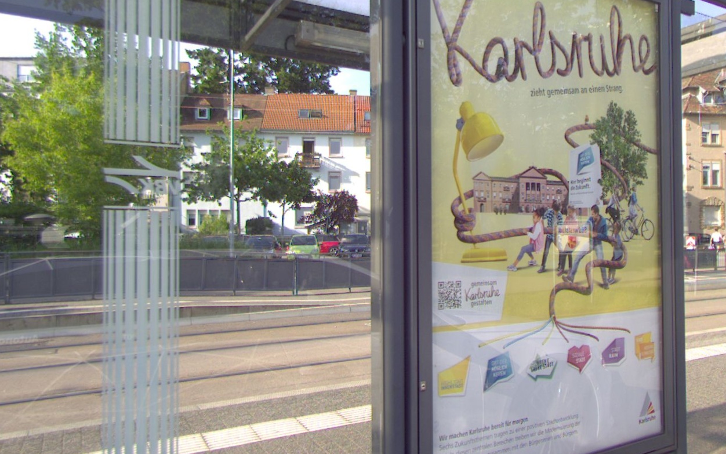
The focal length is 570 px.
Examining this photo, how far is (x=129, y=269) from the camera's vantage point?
12479 millimetres

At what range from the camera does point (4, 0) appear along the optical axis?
283cm

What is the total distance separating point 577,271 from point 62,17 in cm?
176

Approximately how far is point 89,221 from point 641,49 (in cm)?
212

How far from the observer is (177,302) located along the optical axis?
1019 cm

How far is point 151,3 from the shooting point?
1.33m

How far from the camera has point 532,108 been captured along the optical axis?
2017mm

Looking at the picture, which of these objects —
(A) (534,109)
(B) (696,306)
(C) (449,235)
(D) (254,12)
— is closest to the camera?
(D) (254,12)

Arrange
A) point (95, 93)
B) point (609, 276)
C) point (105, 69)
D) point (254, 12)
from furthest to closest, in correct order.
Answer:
1. point (609, 276)
2. point (254, 12)
3. point (105, 69)
4. point (95, 93)

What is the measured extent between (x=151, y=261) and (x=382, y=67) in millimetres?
12017

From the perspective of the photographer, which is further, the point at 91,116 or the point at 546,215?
the point at 546,215

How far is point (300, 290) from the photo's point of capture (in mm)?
13221

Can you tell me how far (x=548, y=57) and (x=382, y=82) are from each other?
798 millimetres

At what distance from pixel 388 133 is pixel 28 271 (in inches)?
475

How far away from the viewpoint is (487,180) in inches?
72.0

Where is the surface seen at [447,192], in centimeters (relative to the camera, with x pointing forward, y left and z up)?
(170, -26, 10)

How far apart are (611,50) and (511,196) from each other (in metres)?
0.75

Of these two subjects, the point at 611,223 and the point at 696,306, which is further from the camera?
the point at 696,306

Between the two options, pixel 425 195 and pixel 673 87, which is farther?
pixel 673 87

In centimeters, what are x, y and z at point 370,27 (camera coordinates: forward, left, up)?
(173, -3, 58)

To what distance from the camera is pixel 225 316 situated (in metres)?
10.3

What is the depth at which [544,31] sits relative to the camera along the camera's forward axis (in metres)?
2.04

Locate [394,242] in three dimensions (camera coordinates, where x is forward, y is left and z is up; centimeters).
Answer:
(168, -9, -4)
